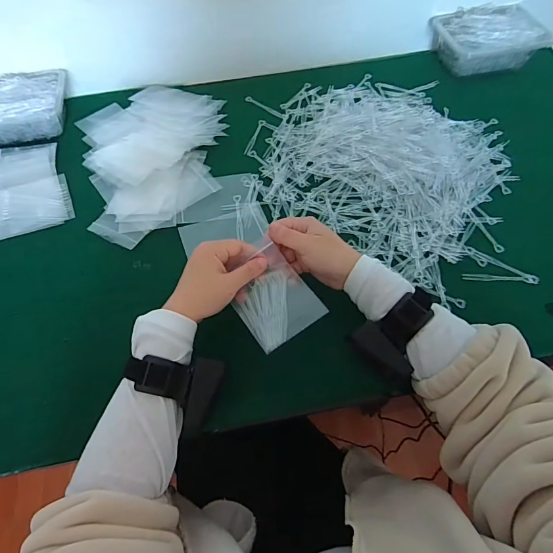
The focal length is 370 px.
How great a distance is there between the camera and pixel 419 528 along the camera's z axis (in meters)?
0.302

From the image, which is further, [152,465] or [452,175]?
[452,175]

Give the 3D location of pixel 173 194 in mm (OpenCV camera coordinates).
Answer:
(-148, -117, 538)

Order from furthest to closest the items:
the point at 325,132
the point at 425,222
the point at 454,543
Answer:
the point at 325,132, the point at 425,222, the point at 454,543

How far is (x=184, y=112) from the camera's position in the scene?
24.66 inches

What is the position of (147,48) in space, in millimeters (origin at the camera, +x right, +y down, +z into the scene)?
(-297, -522, 869)

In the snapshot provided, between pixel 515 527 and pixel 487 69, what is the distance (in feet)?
2.298

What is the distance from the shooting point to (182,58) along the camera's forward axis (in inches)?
34.48

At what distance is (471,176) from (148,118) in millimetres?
513

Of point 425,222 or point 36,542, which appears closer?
point 36,542

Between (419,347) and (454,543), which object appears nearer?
(454,543)

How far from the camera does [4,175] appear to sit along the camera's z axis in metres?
0.565

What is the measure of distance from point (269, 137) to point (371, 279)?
336 millimetres

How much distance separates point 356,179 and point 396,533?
438 millimetres

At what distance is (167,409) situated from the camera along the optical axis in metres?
0.359

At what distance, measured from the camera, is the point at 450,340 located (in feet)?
1.220

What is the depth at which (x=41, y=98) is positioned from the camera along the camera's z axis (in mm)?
592

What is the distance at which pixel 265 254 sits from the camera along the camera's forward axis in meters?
0.437

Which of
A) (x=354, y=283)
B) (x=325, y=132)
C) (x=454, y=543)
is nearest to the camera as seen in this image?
(x=454, y=543)

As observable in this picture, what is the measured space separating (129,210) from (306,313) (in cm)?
30.8

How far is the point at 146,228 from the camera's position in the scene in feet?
1.694

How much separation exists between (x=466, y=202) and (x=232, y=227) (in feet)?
1.093

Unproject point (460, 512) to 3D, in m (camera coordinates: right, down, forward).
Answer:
(0.153, 0.196, 0.301)
